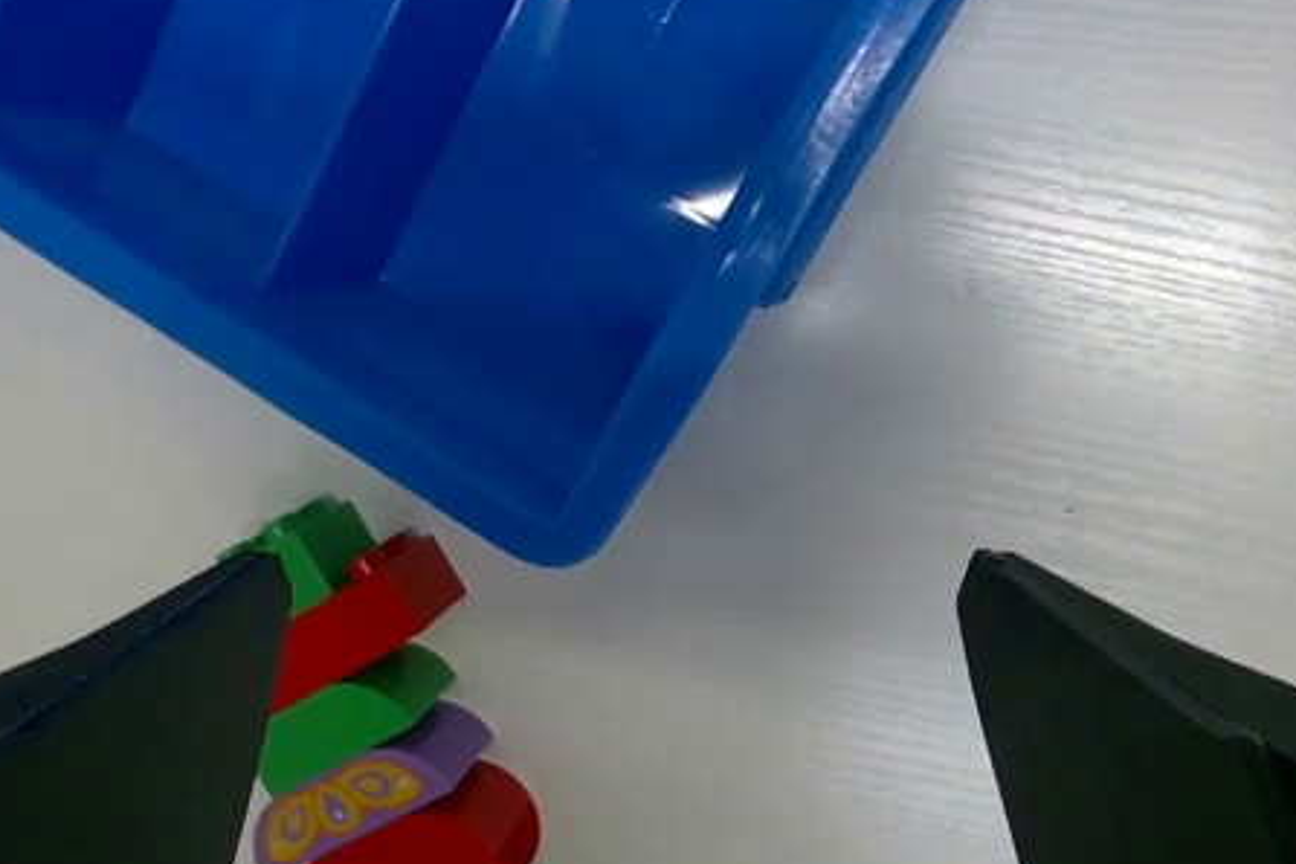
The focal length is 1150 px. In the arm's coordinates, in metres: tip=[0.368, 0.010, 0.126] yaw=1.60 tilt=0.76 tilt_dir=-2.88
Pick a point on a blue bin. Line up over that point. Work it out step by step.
Blue bin: pixel (436, 50)
Going straight down, the gripper lands at: (750, 432)
Gap right in the image ~ -0.067 m
Gap up in the image ~ 0.090 m
Image right, in the arm's axes = (cos(yaw), sin(yaw)) = (cos(1.60), sin(1.60)) = (-0.029, 1.000)
Image up, in the arm's axes = (-sin(yaw), cos(yaw)) = (-1.000, -0.029)
Move = gap right * image right + gap up * image up = -0.067 * (-0.029, 1.000) + 0.090 * (-1.000, -0.029) = (-0.088, -0.070) m
Goal = tip + move = (0.368, 0.010) + (-0.088, -0.070) = (0.280, -0.060) m
Length of the move = sqrt((-0.088)**2 + (-0.070)**2) = 0.112 m
Lined up before moving (within 0.02 m)? 0.112 >= 0.02, so no
